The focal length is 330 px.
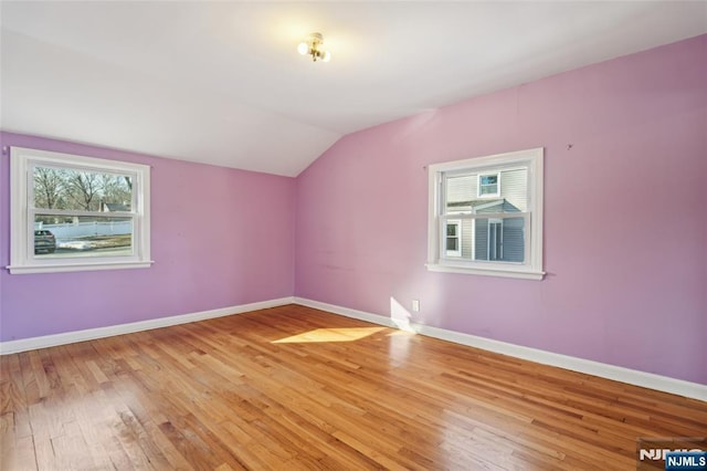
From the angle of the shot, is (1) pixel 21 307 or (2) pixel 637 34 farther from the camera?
(1) pixel 21 307

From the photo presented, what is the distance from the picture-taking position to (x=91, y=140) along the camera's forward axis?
3629 millimetres

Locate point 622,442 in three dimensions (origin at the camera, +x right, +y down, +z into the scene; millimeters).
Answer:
(1571, 1210, 1901)

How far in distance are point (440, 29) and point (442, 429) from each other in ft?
8.86

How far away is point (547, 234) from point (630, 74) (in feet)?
4.75

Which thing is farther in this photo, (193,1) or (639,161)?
(639,161)

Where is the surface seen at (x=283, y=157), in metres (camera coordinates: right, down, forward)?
(-1.08, -1.20, 5.03)

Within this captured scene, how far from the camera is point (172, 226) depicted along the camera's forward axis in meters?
4.31

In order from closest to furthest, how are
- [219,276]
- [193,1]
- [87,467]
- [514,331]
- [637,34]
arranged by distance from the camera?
[87,467] < [193,1] < [637,34] < [514,331] < [219,276]

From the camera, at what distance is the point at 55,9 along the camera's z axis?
211cm

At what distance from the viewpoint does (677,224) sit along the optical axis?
249 centimetres

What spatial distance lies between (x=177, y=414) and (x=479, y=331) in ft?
9.38

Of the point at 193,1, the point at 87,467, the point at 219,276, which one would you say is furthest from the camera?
the point at 219,276

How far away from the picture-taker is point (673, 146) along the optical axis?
251 cm

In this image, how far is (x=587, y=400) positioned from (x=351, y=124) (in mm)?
3810

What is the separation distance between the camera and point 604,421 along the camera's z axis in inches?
83.2

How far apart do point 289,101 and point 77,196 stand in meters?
2.65

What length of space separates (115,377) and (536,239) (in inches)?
155

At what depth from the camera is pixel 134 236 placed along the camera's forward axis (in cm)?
411

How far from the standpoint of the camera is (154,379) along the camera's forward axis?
2.70 m

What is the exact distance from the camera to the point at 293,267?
18.6 feet

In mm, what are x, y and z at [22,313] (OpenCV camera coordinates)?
(-3356, 790, 3303)

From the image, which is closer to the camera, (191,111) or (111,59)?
(111,59)
